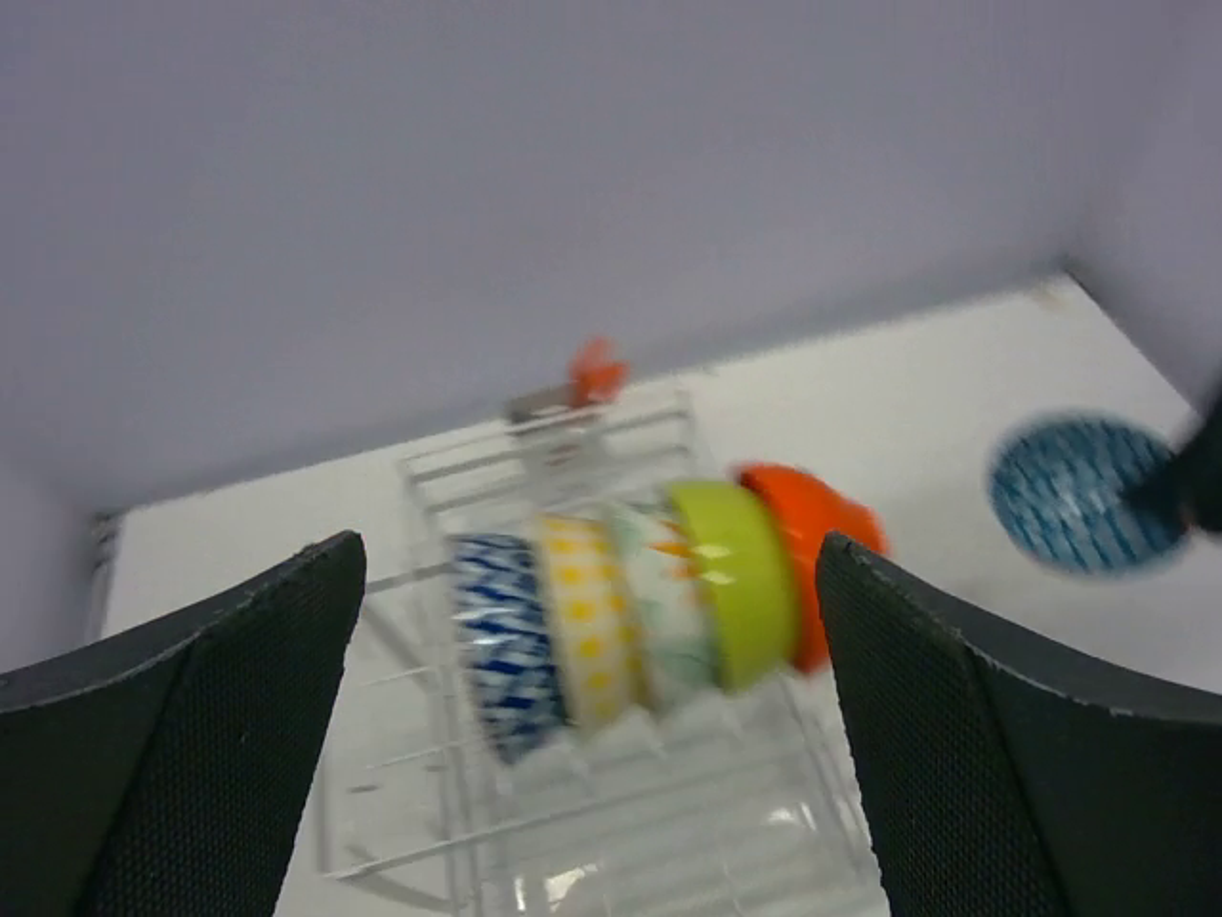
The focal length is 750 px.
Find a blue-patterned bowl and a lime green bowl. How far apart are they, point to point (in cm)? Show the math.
Blue-patterned bowl: pixel (499, 610), depth ≈ 32.6 cm
Lime green bowl: pixel (739, 558), depth ≈ 32.9 cm
Offset across the image ≈ 10.8 cm
Depth offset = 32.9 - 32.6 = 0.3 cm
Distance = sqrt(offset across the image^2 + depth offset^2) = sqrt(10.8^2 + 0.3^2) = 10.8 cm
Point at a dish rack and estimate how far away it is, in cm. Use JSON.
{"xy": [718, 807], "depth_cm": 56.8}
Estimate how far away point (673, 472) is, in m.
0.75
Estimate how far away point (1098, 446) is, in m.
0.49
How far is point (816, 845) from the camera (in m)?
0.54
